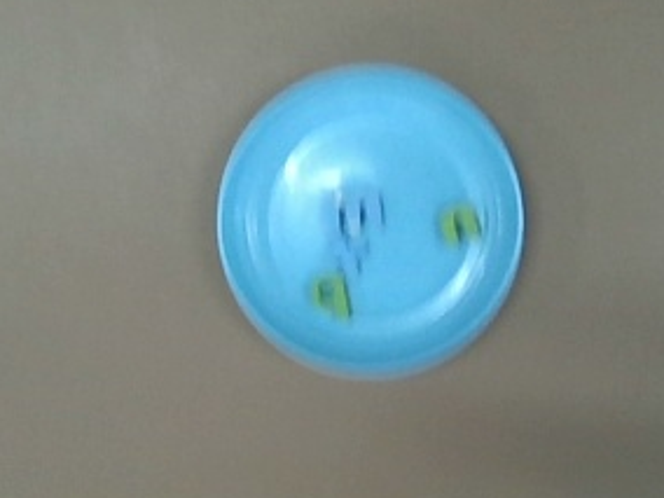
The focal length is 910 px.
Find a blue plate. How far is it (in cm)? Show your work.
Pixel: (372, 204)
Edge pixels: (371, 64), (371, 375)
Apparent size = 375 − 64 = 311 px
Physical size ≈ 20.5 cm
Depth = focal length × physical size ÷ apparent size = 910 × 20.5 ÷ 311 = 60.0 cm
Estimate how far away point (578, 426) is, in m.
0.615
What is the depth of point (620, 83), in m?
0.592
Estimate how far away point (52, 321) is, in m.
0.653
